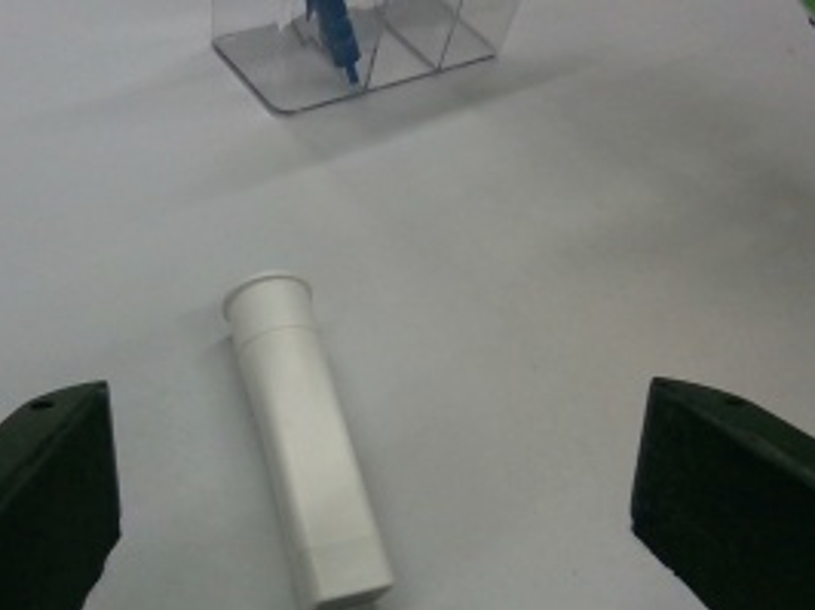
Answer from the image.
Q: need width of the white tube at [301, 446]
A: From the image, the width of the white tube at [301, 446] is estimated at 2.2 cm.
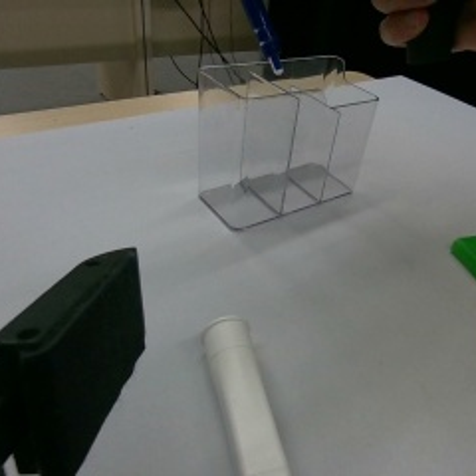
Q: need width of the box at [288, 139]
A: From the image, the width of the box at [288, 139] is estimated at 13.3 cm.
